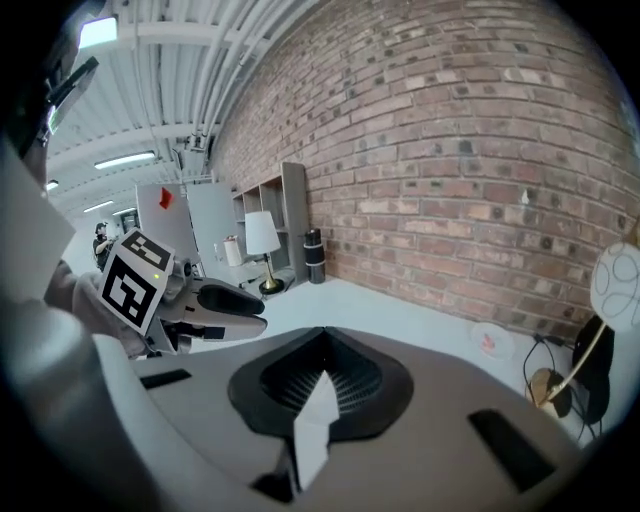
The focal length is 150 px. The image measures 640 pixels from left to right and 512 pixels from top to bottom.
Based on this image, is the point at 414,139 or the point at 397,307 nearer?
the point at 414,139

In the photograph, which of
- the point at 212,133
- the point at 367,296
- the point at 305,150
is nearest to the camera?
the point at 367,296

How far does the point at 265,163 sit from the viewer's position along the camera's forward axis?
37.91 inches

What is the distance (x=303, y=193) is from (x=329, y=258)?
1.162ft

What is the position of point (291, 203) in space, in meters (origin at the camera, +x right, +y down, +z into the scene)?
(-0.155, -0.241, 0.686)

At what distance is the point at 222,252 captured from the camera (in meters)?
1.111

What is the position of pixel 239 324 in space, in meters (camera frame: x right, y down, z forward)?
(-0.093, 0.076, 0.145)

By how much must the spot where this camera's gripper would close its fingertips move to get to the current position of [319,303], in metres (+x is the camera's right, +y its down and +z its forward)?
(-0.012, 0.137, 0.466)

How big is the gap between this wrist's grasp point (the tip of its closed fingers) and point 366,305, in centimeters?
48.0

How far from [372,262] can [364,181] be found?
314 mm

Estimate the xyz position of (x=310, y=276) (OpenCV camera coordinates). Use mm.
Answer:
(-66, 105, 713)

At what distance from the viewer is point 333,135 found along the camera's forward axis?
54.0cm

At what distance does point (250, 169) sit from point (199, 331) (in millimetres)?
1432

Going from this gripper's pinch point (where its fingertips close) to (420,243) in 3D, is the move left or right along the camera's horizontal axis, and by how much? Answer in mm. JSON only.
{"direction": "right", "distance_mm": 317}

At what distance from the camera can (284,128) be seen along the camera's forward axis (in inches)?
28.57

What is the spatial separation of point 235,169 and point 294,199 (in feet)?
4.359

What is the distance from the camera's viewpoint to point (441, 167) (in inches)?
13.12

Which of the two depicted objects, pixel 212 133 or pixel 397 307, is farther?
pixel 212 133

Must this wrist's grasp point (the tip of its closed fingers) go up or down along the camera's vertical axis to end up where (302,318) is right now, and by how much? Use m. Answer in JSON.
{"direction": "down", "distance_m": 0.168}

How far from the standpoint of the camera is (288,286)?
0.747m

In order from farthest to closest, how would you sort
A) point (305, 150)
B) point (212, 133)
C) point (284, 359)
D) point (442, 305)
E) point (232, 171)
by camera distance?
point (212, 133) → point (232, 171) → point (305, 150) → point (442, 305) → point (284, 359)

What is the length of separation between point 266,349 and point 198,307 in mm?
124

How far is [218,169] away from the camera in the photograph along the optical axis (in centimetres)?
205.3

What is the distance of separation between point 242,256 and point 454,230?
50.72 inches

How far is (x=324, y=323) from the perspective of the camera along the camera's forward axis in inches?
18.46

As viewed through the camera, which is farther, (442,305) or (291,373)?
(442,305)

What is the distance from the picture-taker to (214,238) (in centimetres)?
142.1
